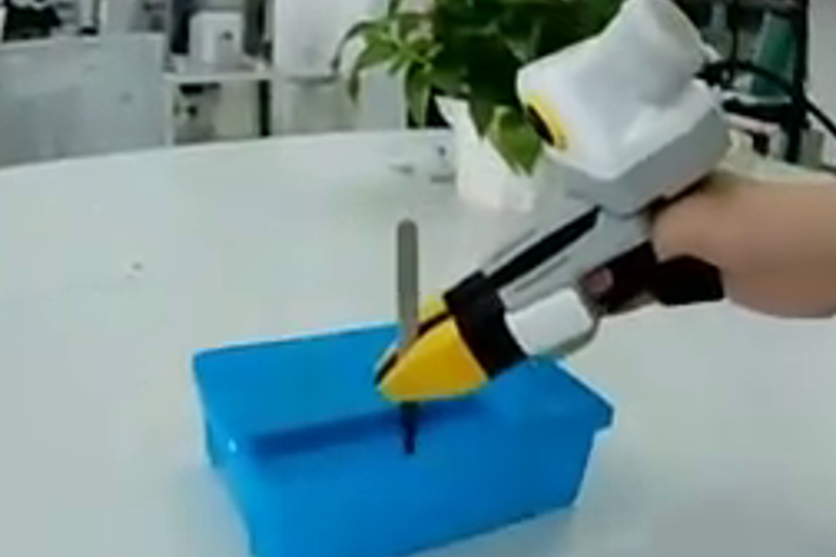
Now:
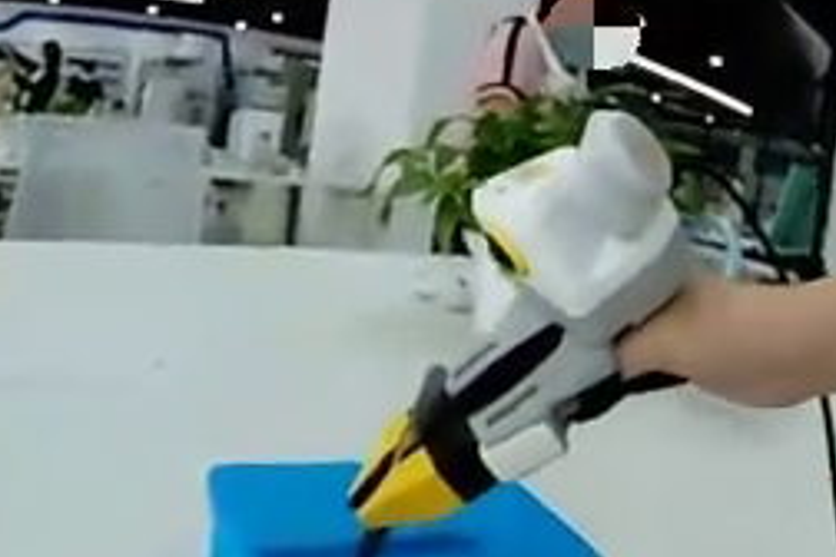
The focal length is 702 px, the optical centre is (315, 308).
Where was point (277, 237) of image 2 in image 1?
[251, 131]
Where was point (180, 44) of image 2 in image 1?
out of view
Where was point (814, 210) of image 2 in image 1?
[792, 62]
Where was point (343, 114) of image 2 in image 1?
[303, 6]
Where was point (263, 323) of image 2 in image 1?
[242, 214]
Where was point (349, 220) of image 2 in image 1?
[322, 106]
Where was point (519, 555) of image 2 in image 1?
[529, 412]
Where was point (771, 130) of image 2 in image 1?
out of view
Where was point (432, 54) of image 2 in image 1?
out of view
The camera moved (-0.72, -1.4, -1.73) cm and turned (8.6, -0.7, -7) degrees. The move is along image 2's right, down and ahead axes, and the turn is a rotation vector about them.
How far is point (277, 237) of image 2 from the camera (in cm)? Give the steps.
Same point in image 1: (251, 131)
Lens distortion: small
With the camera's turn undone = (251, 131) rotated by (-8.6, 0.7, 7) degrees = (276, 234)
Shift in y = 234 - 237 = -3 px, too small to triangulate
Depth ~ 397.8 cm
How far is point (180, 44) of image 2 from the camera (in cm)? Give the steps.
Same point in image 1: out of view, so can't triangulate
Depth ~ 483.7 cm
